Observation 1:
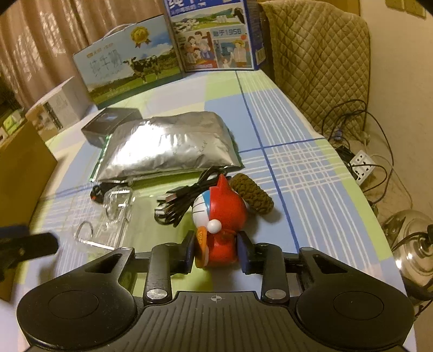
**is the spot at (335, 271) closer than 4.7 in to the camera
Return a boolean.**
true

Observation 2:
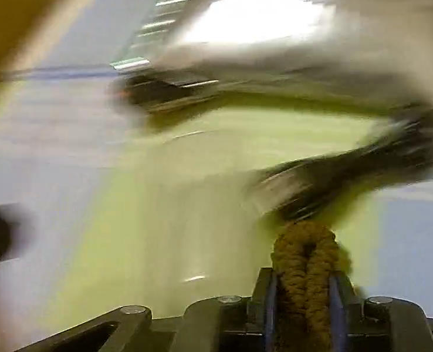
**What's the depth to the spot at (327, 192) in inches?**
around 7.6 in

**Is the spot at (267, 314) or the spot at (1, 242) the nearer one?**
the spot at (267, 314)

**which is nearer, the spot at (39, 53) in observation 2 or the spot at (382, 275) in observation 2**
the spot at (382, 275) in observation 2

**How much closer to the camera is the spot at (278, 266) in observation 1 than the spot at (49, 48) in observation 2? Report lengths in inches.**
11.8 in

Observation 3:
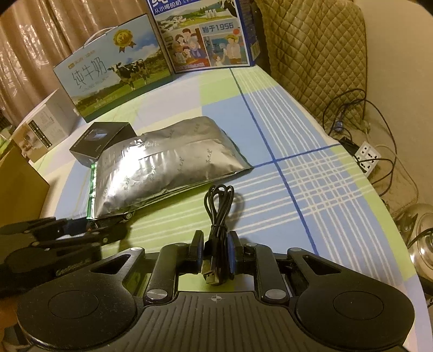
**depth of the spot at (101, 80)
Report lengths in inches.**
around 15.8 in

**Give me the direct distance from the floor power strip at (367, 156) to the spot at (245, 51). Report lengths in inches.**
around 17.7 in

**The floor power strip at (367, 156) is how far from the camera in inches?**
around 18.4 in

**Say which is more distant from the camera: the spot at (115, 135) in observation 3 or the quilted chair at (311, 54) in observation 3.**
the quilted chair at (311, 54) in observation 3

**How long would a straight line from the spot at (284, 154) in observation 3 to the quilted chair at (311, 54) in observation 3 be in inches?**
around 18.7 in

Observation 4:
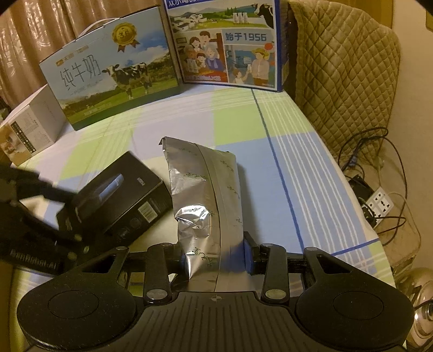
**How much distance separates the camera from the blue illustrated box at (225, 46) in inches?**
around 12.3 in

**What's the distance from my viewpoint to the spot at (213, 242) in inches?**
around 4.2 in

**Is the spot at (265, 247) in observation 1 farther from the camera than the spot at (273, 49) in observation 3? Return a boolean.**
false

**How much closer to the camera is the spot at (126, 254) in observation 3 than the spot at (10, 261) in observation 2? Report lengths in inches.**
6.2 in

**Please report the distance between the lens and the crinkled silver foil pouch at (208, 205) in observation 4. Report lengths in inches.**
around 4.7 in

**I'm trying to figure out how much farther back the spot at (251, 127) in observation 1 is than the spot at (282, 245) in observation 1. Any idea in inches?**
around 4.8 in

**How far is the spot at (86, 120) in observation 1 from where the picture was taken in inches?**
around 19.2 in

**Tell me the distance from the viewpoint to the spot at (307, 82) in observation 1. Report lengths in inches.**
around 21.3 in

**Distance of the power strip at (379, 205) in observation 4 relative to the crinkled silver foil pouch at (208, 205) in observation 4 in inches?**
around 21.8 in

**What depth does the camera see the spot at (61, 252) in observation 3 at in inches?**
around 4.7 in

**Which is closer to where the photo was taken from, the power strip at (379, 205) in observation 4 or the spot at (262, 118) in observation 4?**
the spot at (262, 118) in observation 4

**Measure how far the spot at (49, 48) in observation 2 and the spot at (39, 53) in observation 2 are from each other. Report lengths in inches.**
around 0.4 in

